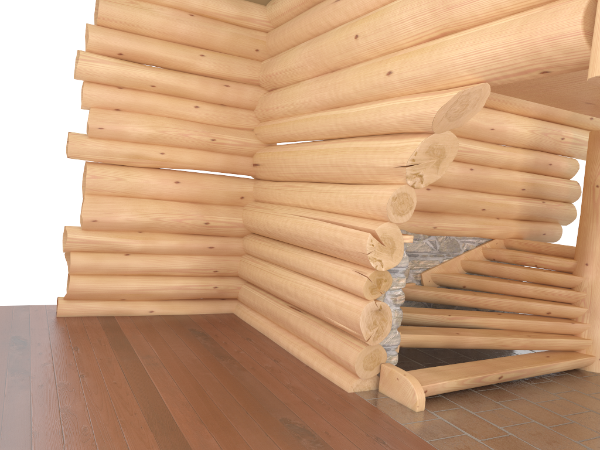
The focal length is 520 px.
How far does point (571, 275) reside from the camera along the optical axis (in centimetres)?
641

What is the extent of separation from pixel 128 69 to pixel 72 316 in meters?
3.18

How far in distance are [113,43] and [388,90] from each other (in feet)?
11.9

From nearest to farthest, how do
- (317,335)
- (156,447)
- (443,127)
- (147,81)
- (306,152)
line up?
(156,447) → (443,127) → (317,335) → (306,152) → (147,81)

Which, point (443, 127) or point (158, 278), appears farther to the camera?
point (158, 278)

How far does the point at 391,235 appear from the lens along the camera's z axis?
190 inches

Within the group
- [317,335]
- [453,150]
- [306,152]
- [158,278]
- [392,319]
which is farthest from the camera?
[158,278]

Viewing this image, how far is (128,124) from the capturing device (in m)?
6.58

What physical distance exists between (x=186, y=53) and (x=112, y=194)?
2.07 meters

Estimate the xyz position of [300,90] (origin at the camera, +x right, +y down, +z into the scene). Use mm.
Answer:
(3, -1594, 6160)

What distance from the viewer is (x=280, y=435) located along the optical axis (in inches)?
153

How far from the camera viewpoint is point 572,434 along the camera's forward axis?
14.4 ft

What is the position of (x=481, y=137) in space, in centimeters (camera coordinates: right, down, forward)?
(242, -117, 693)

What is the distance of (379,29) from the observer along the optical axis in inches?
190

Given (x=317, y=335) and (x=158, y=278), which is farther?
(x=158, y=278)

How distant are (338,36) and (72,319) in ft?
15.2

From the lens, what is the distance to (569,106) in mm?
5743

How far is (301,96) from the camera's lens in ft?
20.1

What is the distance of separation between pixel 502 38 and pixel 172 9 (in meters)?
4.65

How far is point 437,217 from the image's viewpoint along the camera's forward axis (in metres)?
6.79

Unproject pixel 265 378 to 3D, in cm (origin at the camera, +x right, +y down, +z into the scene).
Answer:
(-34, 149, 503)

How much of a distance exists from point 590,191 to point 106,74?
6.10 m

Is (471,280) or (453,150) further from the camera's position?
(471,280)
